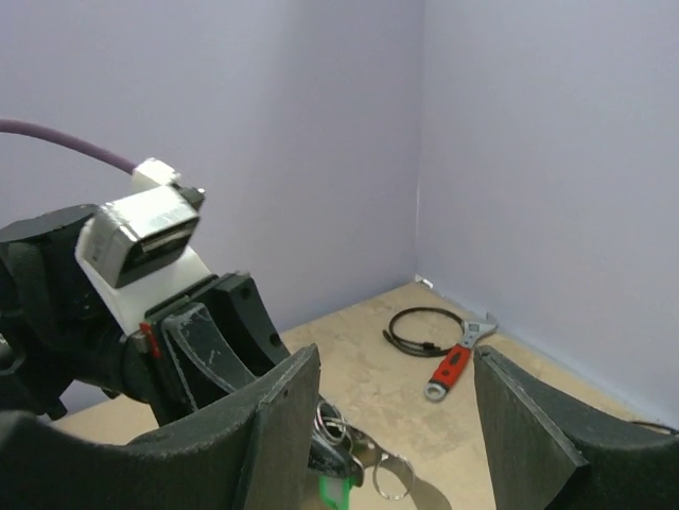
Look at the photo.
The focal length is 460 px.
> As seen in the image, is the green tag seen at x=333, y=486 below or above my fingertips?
below
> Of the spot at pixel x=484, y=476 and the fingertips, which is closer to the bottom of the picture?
the spot at pixel x=484, y=476
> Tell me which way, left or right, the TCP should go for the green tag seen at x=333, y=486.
left
